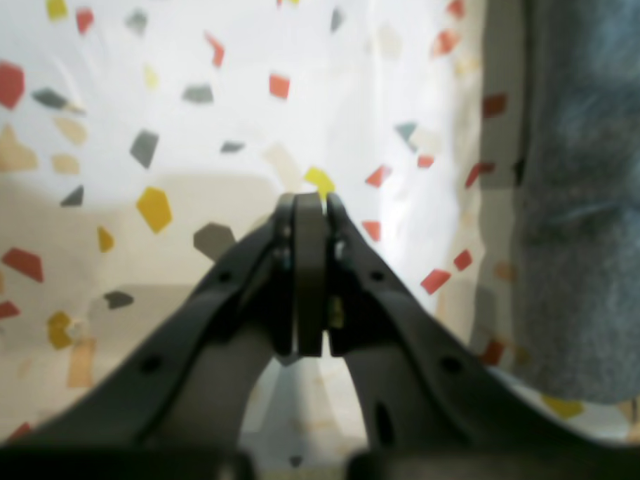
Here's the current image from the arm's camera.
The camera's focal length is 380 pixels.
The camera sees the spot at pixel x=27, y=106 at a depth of 12.1 centimeters.
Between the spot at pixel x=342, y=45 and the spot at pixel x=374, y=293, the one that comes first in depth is the spot at pixel x=374, y=293.
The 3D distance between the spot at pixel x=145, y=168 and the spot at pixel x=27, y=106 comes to 4.3 centimeters.
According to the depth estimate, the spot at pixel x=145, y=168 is 12.6 centimeters from the camera.
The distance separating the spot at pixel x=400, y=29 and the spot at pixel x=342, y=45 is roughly 2.0 centimeters.
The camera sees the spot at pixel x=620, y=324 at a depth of 10.8 centimeters.
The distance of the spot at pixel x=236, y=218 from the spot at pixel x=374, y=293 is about 6.7 centimeters.
